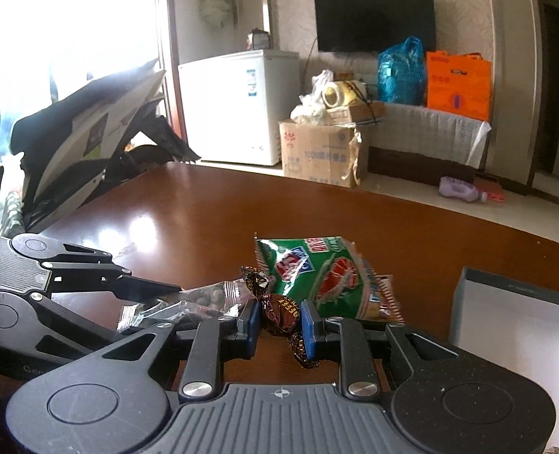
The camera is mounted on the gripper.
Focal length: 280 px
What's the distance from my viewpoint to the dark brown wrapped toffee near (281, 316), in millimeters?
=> 136 mm
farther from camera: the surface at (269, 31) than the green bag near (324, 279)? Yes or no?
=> Yes
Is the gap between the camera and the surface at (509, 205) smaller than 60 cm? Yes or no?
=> No
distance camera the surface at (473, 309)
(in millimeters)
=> 243 mm
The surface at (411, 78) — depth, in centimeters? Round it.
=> 146 cm
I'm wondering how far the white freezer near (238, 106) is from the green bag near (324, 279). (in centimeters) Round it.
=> 195 cm
